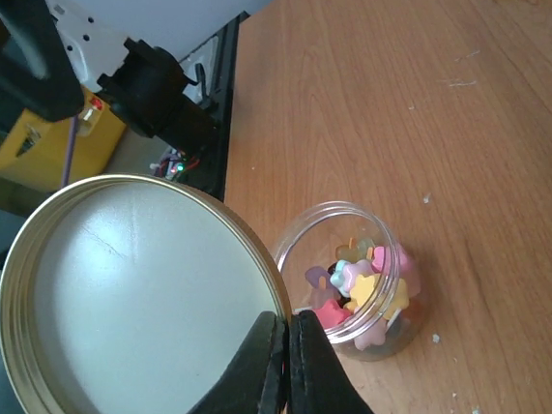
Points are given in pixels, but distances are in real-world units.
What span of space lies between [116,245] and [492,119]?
0.859 feet

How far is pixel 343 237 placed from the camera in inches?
11.57

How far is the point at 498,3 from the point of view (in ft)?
1.006

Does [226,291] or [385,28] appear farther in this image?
[385,28]

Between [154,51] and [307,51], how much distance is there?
0.590 feet

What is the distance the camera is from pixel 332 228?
0.999ft

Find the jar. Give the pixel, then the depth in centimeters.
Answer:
(335, 207), 23.3 centimeters

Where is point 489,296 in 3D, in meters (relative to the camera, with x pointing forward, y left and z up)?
(0.211, -0.121, -0.051)

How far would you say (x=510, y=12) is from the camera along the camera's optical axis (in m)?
0.294

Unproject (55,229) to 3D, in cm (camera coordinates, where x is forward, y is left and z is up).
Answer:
(10.8, 6.2, -0.6)

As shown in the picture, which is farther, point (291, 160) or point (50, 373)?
point (291, 160)

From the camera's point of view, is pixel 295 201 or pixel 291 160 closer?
pixel 295 201

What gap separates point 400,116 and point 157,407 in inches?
11.23

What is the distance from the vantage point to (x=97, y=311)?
107mm

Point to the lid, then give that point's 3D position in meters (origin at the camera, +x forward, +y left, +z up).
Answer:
(140, 307), at (0.103, 0.037, -0.027)

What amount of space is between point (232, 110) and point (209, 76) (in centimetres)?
14.1

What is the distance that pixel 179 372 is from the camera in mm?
102

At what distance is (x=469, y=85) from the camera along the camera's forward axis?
11.28 inches

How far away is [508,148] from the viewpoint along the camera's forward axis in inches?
9.62
